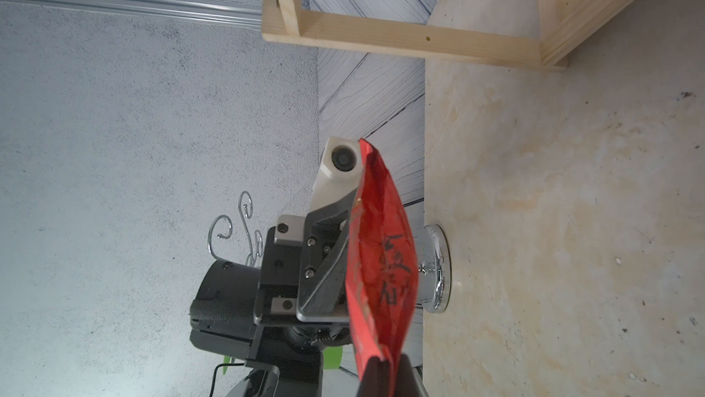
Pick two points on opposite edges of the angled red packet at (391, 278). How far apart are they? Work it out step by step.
Real size: about 2.5 cm
Endpoints: (346, 275), (418, 280)
Size in pixels = sqrt((418 - 346)^2 + (280 - 275)^2) = 72 px
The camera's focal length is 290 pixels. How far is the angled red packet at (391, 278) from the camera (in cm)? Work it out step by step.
Depth = focal length * real size / size in pixels = 290 * 2.5 / 72 = 10.1 cm
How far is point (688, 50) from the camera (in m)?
0.15
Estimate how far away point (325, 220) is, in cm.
17.4
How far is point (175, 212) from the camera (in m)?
0.59
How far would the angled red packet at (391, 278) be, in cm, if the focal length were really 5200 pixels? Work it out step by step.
Depth = focal length * real size / size in pixels = 5200 * 2.5 / 72 = 180.6 cm
